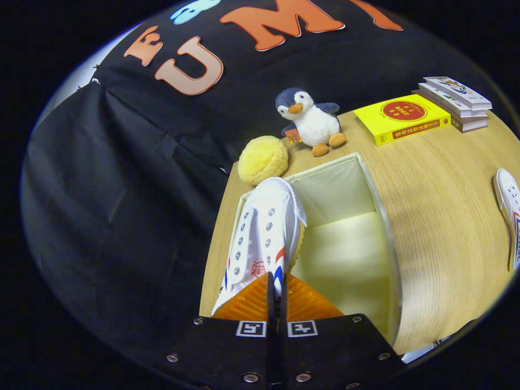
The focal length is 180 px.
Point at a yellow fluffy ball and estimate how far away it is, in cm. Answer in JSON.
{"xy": [263, 160], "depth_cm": 45.7}
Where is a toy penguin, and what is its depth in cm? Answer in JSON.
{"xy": [310, 122], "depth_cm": 41.2}
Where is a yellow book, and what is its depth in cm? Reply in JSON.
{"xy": [402, 118], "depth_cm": 32.6}
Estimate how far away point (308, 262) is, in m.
0.31
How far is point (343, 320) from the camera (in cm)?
6.4
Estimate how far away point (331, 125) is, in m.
0.41
